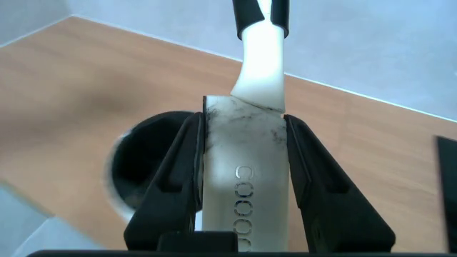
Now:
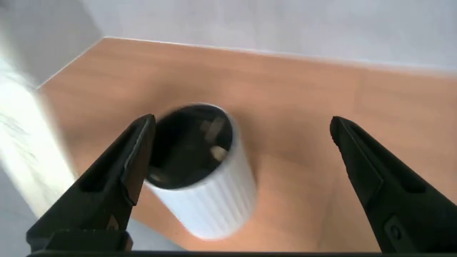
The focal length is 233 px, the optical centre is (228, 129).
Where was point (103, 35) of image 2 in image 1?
[71, 12]
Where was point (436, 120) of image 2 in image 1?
[411, 159]
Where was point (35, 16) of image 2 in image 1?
out of view
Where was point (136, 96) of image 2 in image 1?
[102, 88]
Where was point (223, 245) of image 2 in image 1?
out of view
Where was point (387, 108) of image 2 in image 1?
[368, 141]
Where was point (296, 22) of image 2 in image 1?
[292, 41]
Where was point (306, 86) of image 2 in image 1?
[292, 106]
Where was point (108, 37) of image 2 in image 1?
[76, 16]
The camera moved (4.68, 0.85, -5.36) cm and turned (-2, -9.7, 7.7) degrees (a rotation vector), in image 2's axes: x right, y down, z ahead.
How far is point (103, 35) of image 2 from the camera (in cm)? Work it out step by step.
In image 1: (71, 12)
Lens distortion: small
Corrected for the turn = (71, 12) rotated by (2, 9.7, -7.7) degrees = (108, 31)
Shift in x = 108 - 103 = 5 px, too small to triangulate
Depth by eye ~ 104.4 cm
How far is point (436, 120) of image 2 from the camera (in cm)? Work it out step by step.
In image 1: (411, 159)
Lens distortion: small
Corrected for the turn = (411, 159) rotated by (2, 9.7, -7.7) degrees = (487, 123)
Shift in x = 487 - 436 = 51 px
Pixels from centre = 487 - 228 = 259 px
Depth = (focal length * move right - pixels from centre * move ahead) / shift = (233 * 4.68 - 259 * (-5.36)) / 51 = (1090.44 - (-1388.24)) / 51 = 2478.68 / 51 = 48.6 cm
